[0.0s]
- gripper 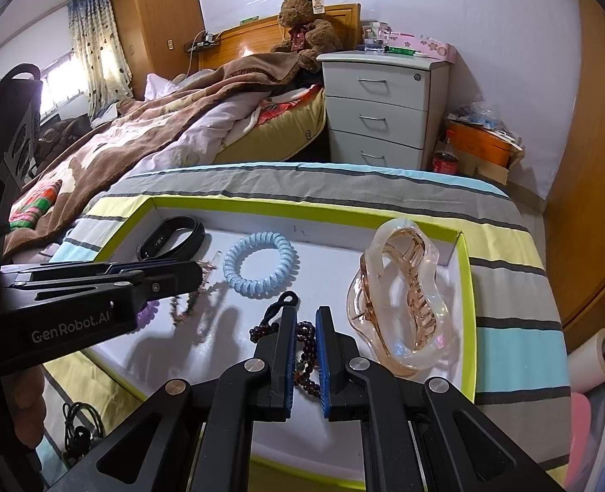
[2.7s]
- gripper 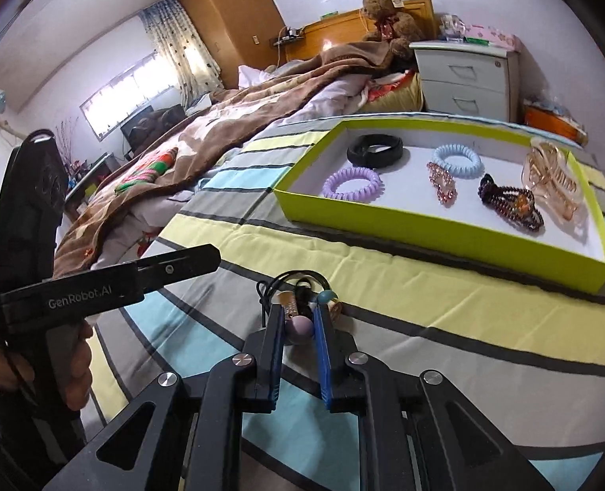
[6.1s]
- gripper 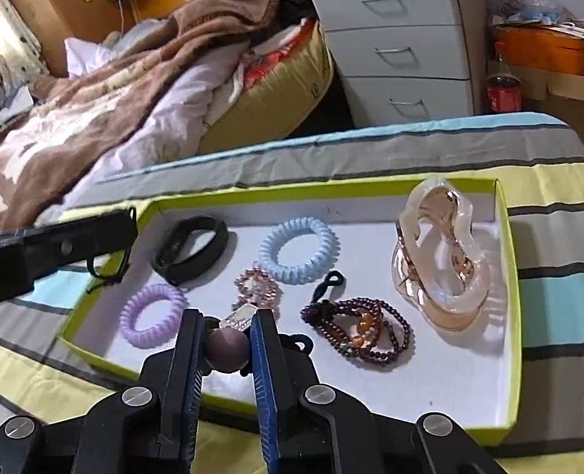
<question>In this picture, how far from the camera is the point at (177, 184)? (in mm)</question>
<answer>388 mm</answer>
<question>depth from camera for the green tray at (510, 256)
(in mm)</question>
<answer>176 mm</answer>
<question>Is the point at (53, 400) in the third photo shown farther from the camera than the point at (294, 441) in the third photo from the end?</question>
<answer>yes</answer>
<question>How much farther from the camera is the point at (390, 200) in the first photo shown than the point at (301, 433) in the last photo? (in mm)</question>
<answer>150 mm</answer>
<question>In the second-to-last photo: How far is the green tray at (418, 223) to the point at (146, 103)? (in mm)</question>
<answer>2897 mm</answer>
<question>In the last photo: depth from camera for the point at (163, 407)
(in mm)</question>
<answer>72 mm</answer>
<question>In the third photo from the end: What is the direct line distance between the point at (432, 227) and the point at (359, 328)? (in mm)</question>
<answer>80 mm</answer>
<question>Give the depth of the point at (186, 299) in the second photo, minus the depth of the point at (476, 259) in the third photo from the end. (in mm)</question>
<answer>30 mm</answer>
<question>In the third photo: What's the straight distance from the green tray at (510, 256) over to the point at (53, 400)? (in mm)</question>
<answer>311 mm</answer>
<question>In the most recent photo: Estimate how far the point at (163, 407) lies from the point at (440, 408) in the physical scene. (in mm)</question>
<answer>144 mm</answer>
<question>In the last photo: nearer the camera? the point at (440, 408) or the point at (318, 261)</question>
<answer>the point at (440, 408)</answer>
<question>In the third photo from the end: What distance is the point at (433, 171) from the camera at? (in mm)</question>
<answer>856 mm</answer>
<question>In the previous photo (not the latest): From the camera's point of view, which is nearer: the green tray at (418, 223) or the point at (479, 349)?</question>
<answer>the point at (479, 349)</answer>
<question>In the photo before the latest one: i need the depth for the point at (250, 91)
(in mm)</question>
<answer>1283 mm</answer>
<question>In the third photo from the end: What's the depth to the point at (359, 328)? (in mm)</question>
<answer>132 mm</answer>
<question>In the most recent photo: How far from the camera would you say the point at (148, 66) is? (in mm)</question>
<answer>1039 mm</answer>
